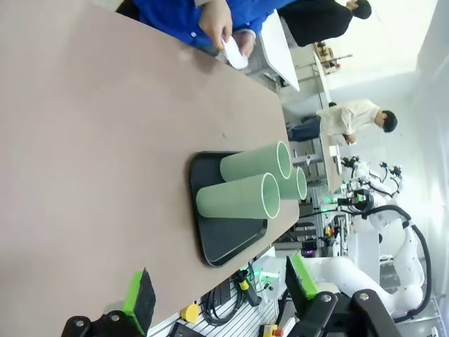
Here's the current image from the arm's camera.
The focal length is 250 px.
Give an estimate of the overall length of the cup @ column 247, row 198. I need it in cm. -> 16.6 centimetres
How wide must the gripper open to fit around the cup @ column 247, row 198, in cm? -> 7.3 centimetres
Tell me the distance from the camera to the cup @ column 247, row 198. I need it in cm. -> 45.0 centimetres
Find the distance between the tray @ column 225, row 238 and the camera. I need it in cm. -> 60.5 centimetres
